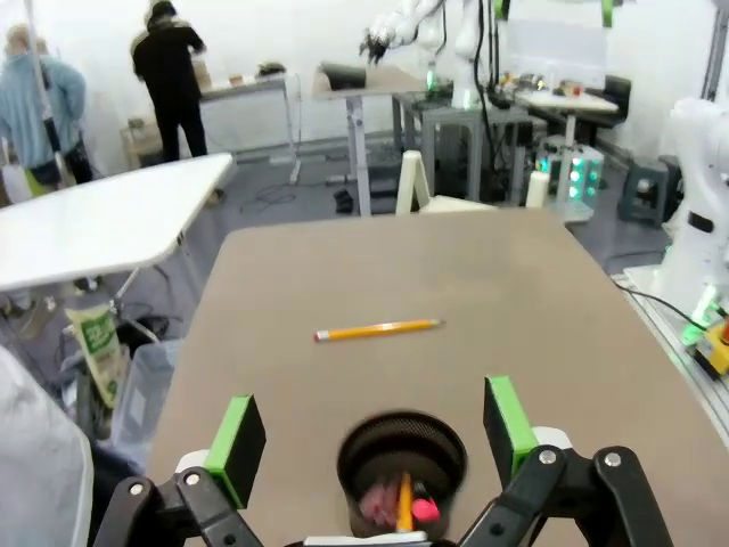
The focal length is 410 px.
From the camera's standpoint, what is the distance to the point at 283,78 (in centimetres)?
268.4

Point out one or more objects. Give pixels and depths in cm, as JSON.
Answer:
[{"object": "yellow pencil", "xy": [377, 331], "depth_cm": 48.4}, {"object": "pen holder", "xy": [400, 462], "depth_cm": 29.0}]

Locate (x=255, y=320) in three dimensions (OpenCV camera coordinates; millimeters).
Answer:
(-141, 46, 517)

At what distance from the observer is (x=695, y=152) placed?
1.636 feet

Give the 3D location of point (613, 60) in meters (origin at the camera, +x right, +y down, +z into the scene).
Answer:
(2.108, -1.904, 2.706)

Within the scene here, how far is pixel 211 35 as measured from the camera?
300.8cm

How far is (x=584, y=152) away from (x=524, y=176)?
432mm

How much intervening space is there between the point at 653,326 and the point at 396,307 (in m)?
0.50

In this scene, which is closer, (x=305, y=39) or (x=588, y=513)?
(x=588, y=513)

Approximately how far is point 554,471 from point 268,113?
3909 mm

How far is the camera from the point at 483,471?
0.33 meters

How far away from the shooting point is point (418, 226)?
0.69 meters

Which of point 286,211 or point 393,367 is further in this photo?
point 286,211

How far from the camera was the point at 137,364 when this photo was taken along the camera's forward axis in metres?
1.51

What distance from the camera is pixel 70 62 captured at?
2.92 meters

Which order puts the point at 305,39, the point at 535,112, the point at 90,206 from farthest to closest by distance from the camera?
1. the point at 305,39
2. the point at 535,112
3. the point at 90,206

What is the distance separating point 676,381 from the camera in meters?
0.38

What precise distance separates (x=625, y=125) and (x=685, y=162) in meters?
3.07
